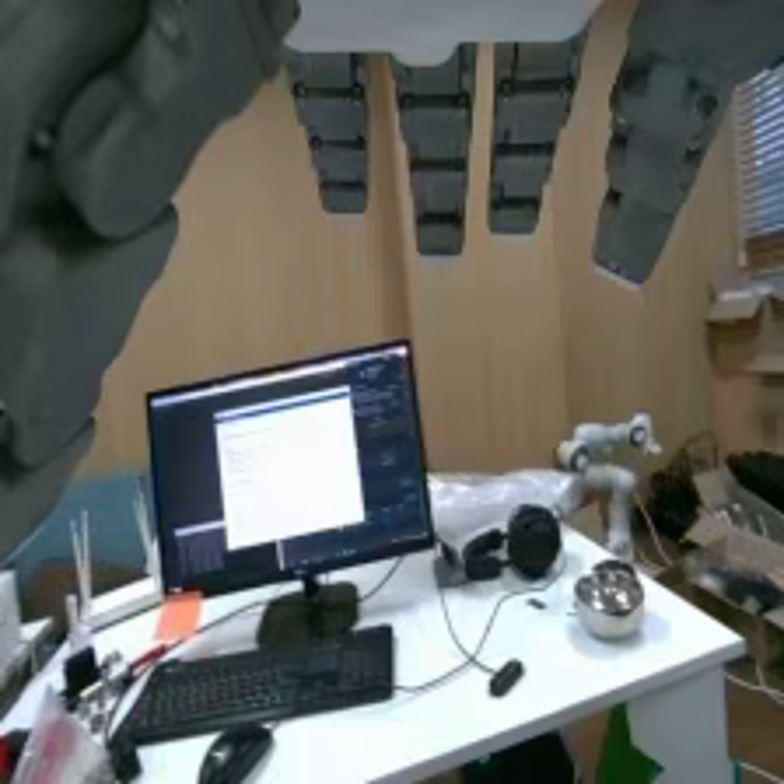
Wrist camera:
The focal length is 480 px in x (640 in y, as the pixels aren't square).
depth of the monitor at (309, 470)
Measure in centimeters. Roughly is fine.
The monitor at (309, 470) sits about 97 centimeters away.
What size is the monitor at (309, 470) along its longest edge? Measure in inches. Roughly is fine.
21 inches.
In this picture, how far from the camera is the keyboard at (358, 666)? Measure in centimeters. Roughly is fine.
I'd say 80 centimeters.
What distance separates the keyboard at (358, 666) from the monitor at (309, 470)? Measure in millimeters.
Approximately 305 millimeters.
